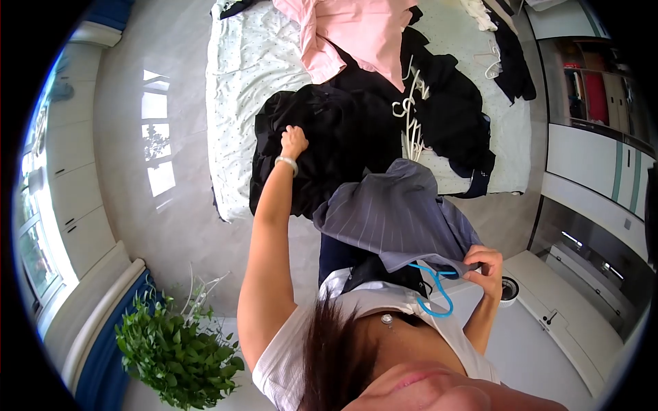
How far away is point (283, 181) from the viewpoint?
1.450 feet

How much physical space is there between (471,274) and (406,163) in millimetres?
559

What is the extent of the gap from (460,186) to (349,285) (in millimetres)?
754

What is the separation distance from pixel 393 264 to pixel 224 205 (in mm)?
731

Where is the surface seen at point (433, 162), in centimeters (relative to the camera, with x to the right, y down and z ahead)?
(41.0, -23.8, 85.1)

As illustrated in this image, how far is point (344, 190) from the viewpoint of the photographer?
577 mm

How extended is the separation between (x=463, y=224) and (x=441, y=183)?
18.15 inches

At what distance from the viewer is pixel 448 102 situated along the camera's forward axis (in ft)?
2.42

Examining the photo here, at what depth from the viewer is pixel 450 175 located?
2.877 feet

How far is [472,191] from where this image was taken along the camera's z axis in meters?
0.92

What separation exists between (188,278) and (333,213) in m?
1.50

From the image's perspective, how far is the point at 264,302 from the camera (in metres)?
0.22

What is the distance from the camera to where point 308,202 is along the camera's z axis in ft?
2.53

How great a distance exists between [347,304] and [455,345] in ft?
0.54

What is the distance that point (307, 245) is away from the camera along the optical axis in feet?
4.42

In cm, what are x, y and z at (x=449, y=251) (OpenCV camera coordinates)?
(22.8, 7.4, 39.5)

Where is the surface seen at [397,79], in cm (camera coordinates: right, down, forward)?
(20.4, -48.8, 61.9)

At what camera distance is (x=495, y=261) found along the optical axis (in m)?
0.30
